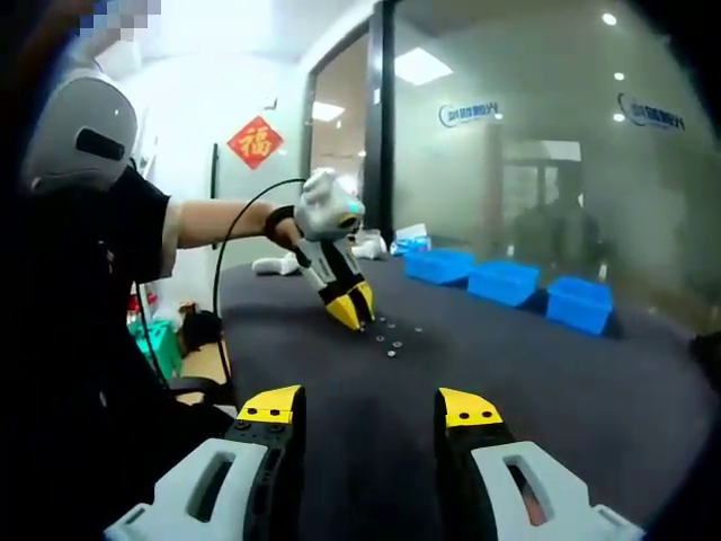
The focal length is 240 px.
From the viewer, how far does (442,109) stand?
27.10 inches

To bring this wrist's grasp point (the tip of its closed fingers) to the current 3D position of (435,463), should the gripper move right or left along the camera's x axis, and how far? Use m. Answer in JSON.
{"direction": "right", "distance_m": 0.028}

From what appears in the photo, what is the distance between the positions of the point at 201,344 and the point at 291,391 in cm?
189.0

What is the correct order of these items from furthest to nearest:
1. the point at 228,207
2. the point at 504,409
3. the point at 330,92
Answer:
the point at 330,92
the point at 228,207
the point at 504,409

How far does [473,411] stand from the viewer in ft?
0.261

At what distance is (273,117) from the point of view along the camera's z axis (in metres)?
1.408

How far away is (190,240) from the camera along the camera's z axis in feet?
0.944

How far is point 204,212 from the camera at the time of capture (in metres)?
0.284

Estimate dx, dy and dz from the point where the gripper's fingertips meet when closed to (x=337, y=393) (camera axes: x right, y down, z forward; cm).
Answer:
(-4.0, 4.0, 5.1)

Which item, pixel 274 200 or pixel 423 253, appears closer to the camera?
pixel 423 253

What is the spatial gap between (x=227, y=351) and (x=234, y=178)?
5.417ft

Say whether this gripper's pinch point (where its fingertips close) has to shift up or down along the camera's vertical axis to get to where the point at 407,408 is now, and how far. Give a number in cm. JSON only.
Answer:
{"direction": "down", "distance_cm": 4.6}

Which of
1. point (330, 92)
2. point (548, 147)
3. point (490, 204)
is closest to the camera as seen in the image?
point (548, 147)

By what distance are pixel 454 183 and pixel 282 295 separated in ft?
2.138

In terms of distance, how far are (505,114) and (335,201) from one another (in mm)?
653

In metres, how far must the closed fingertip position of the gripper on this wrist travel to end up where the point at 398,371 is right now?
0.092

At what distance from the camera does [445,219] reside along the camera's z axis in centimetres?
79.4

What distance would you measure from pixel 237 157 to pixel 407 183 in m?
1.309

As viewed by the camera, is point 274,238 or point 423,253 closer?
point 274,238

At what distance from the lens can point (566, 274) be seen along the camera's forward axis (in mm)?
483

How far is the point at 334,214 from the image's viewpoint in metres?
0.275

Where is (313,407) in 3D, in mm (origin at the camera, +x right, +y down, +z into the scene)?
(-45, 100, 161)

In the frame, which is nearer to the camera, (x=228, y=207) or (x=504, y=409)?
(x=504, y=409)

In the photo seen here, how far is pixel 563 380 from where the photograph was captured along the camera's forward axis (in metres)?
0.166

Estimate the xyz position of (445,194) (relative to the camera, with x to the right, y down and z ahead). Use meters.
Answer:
(0.258, -0.293, 0.773)

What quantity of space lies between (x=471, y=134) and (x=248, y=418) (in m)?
0.854

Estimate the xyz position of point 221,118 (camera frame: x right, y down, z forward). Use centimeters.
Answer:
(-111.1, -117.6, 120.5)
